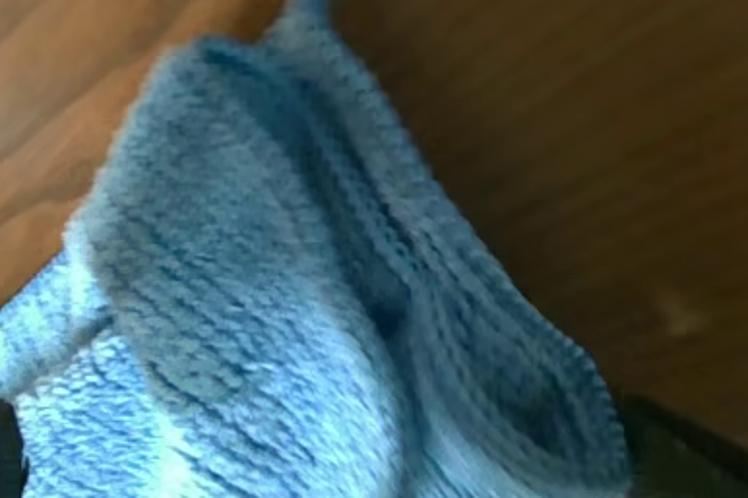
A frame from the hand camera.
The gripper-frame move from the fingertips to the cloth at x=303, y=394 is 1 millimetre to the left, 3 millimetres up and 8 millimetres forward.
